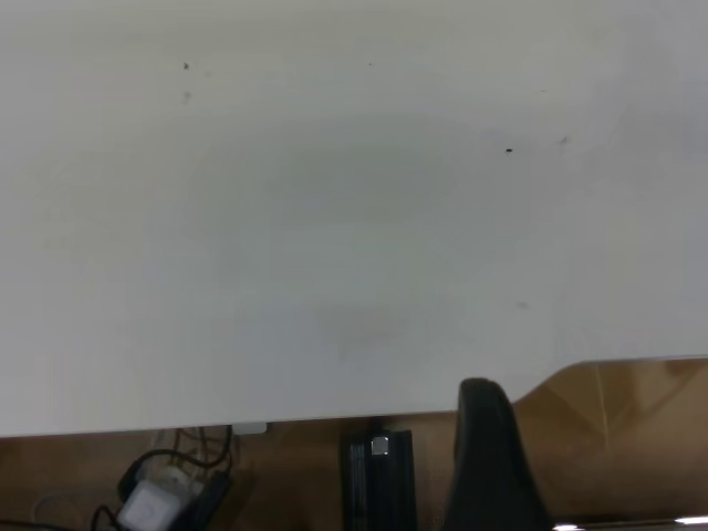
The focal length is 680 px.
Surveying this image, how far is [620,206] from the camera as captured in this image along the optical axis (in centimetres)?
42.0

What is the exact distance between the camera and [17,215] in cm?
41.8

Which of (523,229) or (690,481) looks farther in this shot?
(690,481)

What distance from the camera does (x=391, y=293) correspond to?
1.340 ft

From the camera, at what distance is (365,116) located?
0.432m

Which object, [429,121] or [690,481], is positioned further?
[690,481]

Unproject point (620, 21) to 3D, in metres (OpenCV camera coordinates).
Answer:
(0.168, -0.164, 0.445)

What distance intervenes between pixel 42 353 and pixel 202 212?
0.124 metres

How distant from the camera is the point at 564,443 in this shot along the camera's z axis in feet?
3.734

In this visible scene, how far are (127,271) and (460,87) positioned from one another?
23.8 cm

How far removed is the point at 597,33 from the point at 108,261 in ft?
1.120

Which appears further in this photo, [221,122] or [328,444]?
[328,444]

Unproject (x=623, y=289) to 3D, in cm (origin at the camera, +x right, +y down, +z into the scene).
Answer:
(15.7, 0.9, 40.9)

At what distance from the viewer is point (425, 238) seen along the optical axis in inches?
16.36

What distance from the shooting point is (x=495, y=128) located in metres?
0.431

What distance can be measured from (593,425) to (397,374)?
85.1 cm

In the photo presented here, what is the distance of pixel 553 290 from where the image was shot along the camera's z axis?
1.342 ft

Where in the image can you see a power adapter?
(155, 498)
